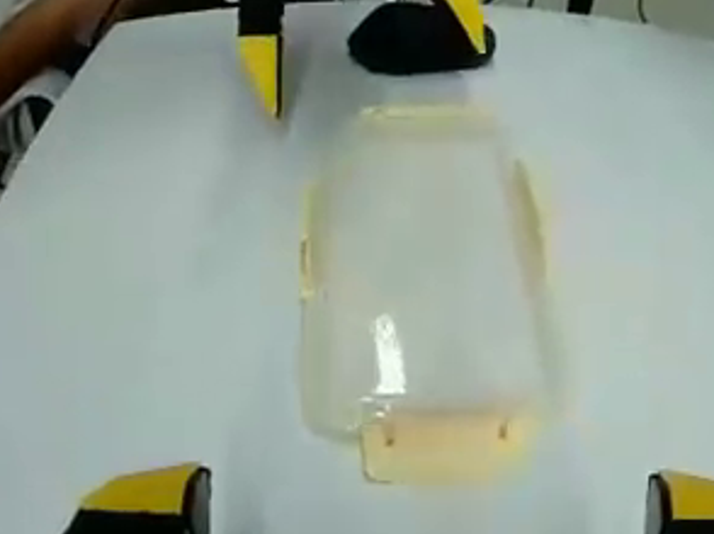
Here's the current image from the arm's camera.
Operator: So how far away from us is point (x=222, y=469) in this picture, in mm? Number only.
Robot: 183
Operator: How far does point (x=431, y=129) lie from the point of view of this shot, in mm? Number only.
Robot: 290
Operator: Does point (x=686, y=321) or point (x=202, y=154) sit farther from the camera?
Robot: point (x=202, y=154)
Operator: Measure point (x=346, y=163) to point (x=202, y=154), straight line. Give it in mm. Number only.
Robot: 86
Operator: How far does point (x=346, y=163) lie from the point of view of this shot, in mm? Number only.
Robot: 274
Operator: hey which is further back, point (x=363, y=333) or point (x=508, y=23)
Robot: point (x=508, y=23)
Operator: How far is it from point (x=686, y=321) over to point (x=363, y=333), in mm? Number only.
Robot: 155
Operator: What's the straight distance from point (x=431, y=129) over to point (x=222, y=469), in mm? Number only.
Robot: 214
